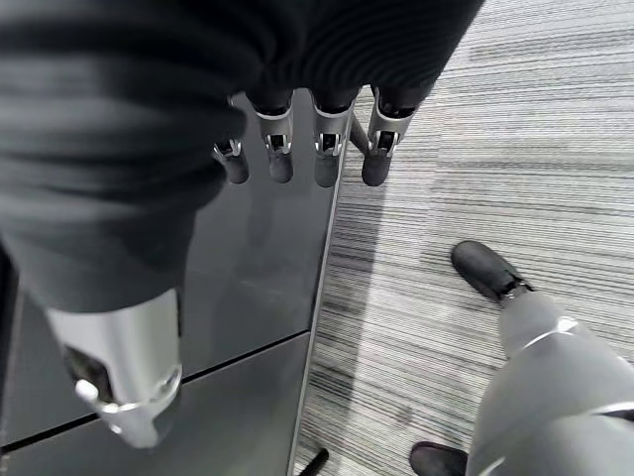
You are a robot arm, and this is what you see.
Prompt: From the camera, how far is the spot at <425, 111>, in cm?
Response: Approximately 58.5cm.

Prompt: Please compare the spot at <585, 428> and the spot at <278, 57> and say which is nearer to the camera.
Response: The spot at <278, 57>.

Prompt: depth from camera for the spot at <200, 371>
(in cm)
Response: Approximately 26.8cm.

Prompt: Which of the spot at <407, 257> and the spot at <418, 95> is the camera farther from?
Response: The spot at <407, 257>.

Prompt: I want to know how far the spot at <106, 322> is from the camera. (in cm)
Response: Approximately 6.4cm.

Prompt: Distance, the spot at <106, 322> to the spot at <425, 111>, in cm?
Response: Approximately 64.7cm.

